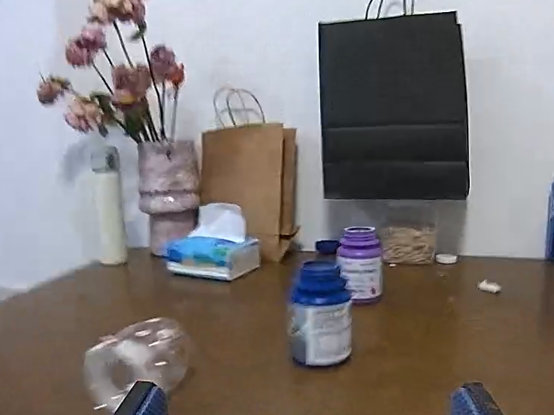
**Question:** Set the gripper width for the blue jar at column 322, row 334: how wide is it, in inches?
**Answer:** about 2.3 inches

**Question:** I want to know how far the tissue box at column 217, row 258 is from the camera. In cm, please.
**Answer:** about 74.3 centimetres

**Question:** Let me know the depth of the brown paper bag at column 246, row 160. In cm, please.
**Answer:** about 88.1 centimetres

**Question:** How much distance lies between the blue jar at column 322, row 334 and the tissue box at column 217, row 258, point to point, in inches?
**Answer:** about 13.9 inches

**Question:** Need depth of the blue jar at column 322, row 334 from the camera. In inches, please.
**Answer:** about 17.2 inches

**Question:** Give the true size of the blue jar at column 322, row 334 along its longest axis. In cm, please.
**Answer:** about 10.3 centimetres

